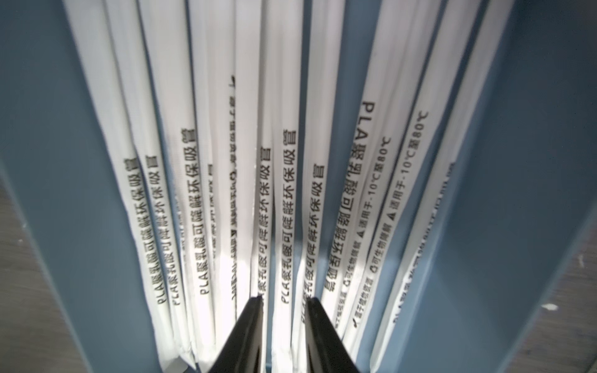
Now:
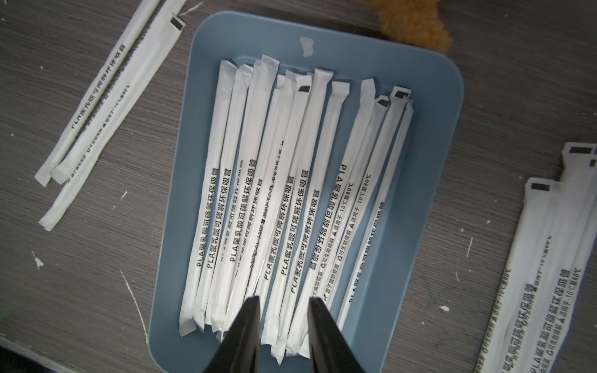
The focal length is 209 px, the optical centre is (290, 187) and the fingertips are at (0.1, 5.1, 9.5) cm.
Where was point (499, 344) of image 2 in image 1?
out of view
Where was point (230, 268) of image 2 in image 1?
[205, 302]
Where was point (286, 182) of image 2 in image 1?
[258, 161]
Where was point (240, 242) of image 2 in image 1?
[209, 267]
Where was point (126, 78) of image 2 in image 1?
out of view
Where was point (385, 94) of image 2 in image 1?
out of view
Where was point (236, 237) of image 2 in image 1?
[200, 262]
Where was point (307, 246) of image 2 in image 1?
[317, 260]
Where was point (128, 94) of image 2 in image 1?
out of view
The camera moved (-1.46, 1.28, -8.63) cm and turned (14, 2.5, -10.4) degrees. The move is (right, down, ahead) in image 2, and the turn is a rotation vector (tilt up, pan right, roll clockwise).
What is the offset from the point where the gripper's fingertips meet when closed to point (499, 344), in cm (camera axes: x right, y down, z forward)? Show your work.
In image 1: out of view, so can't triangulate
Estimated depth ≈ 18.3 cm
Right of the camera ≈ 18.4 cm
Down from the camera ≈ 12.9 cm
From the fingertips = (right, down, depth) − fingertips = (18.4, 12.9, 18.3) − (0.1, 5.1, 9.5) = (18.3, 7.8, 8.8) cm
Would the fingertips close on that exact spot? no
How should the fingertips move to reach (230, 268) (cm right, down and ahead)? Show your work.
In image 1: (205, 302)
Lens distortion: small
With the camera's turn undone = (205, 302) rotated by (-14, -2.5, 10.4) degrees = (148, 361)
Shift in y = 361 − 268 = 93 px
Pixels from centre = 361 − 187 = 174 px
Depth = (focal length × move down − pixels from centre × move ahead) ÷ shift = (209 × 1.28 − 174 × (-8.63)) ÷ 93 = (267.52 − (-1501.62)) ÷ 93 = 1769.14 ÷ 93 = 19.0 cm
Right of the camera ≈ -5.4 cm
Down from the camera ≈ 6.9 cm
From the fingertips = (right, down, depth) − fingertips = (-5.4, 6.9, 19.0) − (0.1, 5.1, 9.5) = (-5.5, 1.8, 9.5) cm
Would the fingertips close on that exact spot? no
